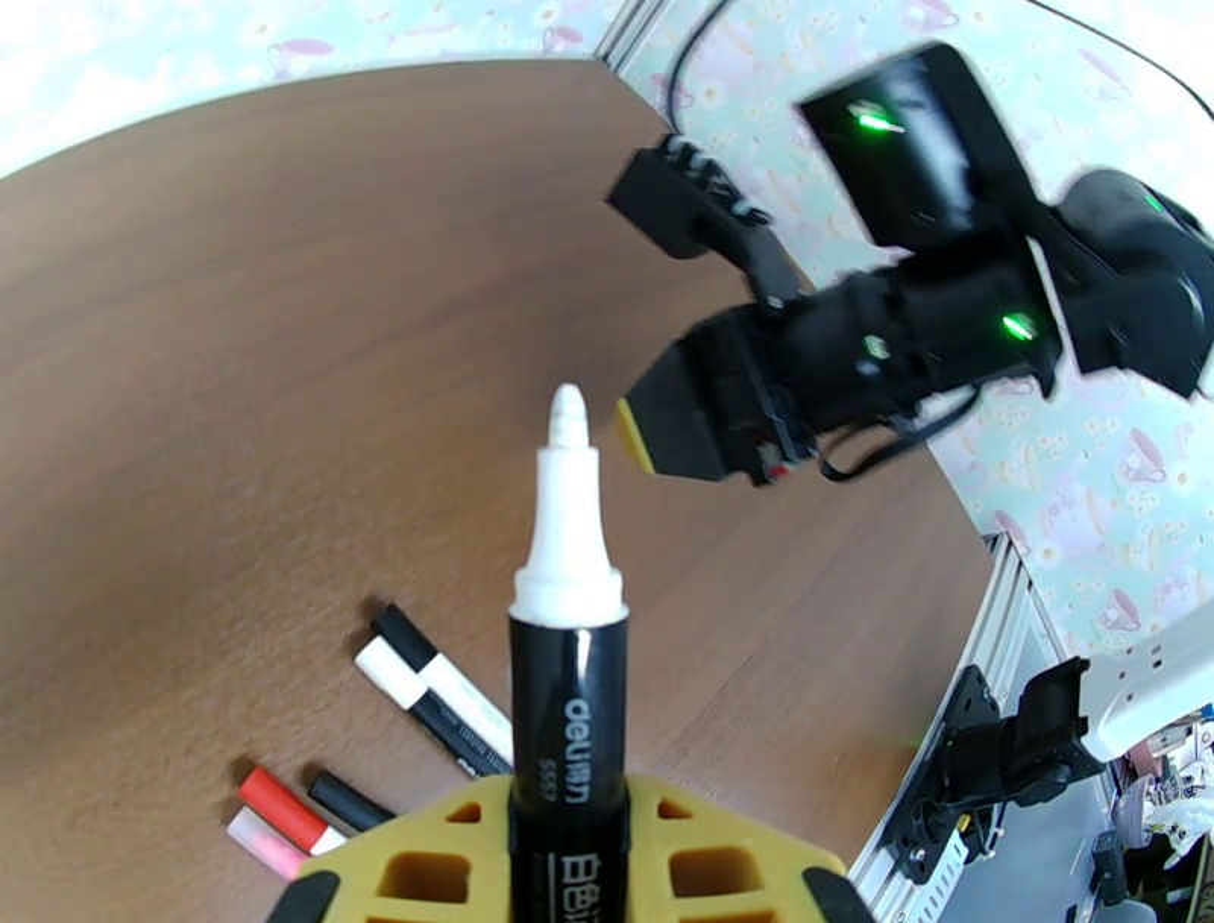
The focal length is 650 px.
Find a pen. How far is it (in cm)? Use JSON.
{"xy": [566, 614], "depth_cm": 6.8}
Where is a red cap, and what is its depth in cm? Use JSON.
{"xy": [263, 793], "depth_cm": 20.8}
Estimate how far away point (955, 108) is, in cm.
14.7
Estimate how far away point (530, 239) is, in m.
0.423
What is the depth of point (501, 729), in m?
0.266
